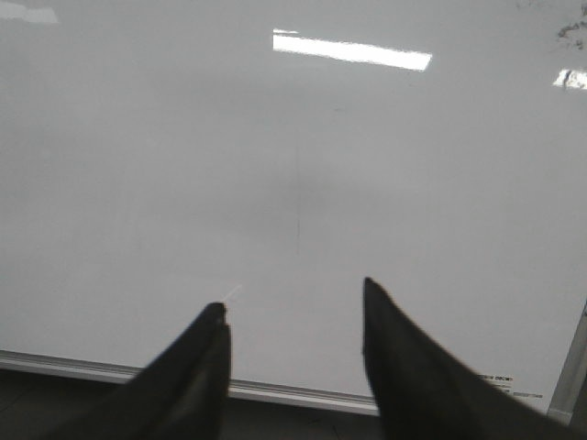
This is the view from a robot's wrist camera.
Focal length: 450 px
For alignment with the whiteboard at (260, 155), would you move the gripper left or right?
Left.
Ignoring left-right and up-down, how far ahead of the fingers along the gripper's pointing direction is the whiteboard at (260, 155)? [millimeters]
240 millimeters.
